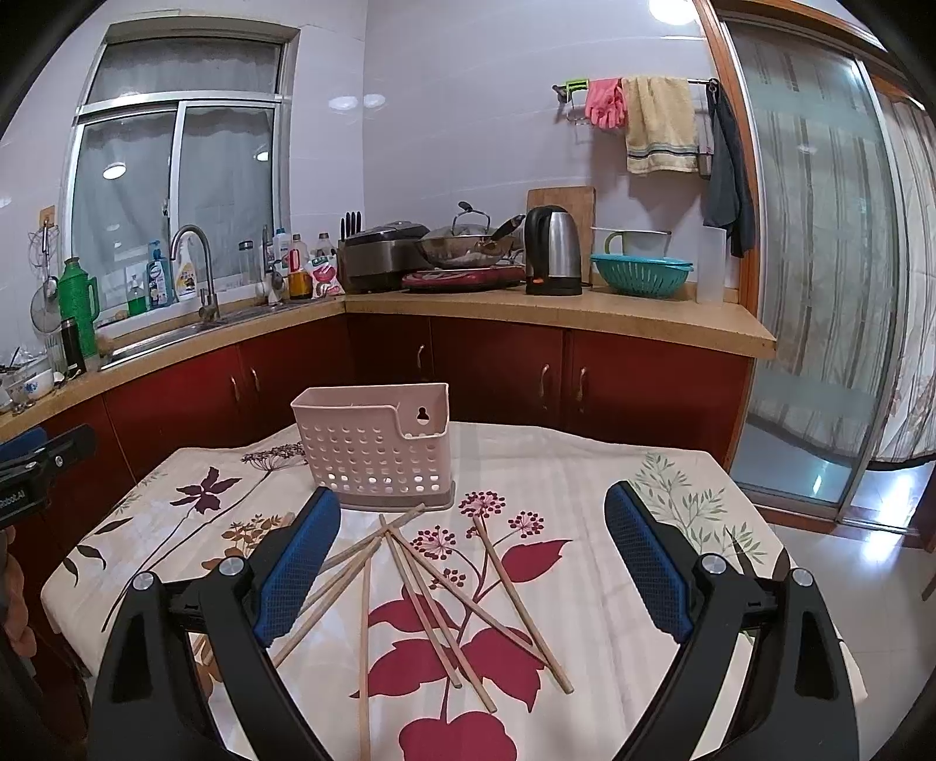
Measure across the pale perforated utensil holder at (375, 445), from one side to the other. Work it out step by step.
Physical size ≈ 15.4 cm
Edges: (371, 386), (375, 509)
Size in the image = √((375 - 371)² + (509 - 386)²) = 123 px
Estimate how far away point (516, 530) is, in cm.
38.8
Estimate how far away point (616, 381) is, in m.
0.659
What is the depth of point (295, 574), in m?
0.080
